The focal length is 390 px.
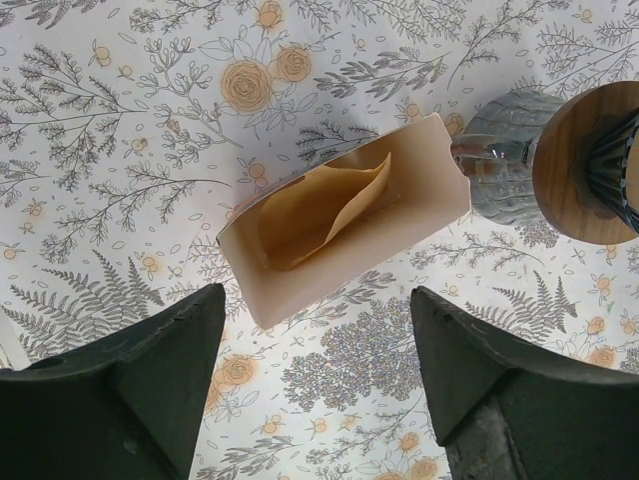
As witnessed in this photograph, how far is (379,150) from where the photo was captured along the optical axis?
0.753 ft

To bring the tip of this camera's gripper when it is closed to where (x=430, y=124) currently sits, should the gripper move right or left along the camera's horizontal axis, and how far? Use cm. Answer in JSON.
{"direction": "right", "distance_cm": 5.9}

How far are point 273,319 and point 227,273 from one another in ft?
0.440

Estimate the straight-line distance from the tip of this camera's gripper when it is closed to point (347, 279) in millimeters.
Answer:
63

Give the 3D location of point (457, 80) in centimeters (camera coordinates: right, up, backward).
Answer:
(11.5, 13.6, -32.4)

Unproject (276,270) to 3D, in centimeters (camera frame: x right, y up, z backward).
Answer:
(-3.4, -2.0, -29.7)

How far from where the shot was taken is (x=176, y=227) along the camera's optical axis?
0.319 m

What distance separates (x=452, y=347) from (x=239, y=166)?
25.3 centimetres

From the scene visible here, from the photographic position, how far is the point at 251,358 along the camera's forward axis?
1.145ft

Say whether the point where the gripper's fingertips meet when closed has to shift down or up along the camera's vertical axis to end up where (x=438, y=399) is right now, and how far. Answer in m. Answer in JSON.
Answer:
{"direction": "down", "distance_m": 0.027}

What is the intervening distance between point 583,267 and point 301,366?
287 millimetres

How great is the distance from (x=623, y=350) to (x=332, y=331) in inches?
12.06

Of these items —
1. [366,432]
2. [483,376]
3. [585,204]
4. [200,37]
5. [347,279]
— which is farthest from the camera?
[366,432]

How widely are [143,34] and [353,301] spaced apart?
27.1 centimetres

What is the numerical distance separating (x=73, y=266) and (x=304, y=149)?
21.1cm

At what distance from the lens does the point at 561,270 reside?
1.216 feet

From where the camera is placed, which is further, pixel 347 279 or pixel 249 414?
pixel 249 414

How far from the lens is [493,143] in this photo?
0.837 feet

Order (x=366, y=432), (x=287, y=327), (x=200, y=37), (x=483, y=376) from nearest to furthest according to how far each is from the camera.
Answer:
(x=483, y=376) < (x=200, y=37) < (x=287, y=327) < (x=366, y=432)

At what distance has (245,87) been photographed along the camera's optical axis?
30.5 centimetres

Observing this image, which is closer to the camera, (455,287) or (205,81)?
(205,81)

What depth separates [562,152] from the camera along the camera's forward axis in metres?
0.234

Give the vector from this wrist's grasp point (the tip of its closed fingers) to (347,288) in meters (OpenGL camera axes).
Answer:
(0.026, -0.021, -0.198)

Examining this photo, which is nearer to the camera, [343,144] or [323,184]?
[323,184]

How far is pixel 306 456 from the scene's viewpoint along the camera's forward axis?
0.376 meters

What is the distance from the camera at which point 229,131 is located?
31.0 cm

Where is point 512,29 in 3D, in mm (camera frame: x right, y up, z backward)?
(160, 178, -321)
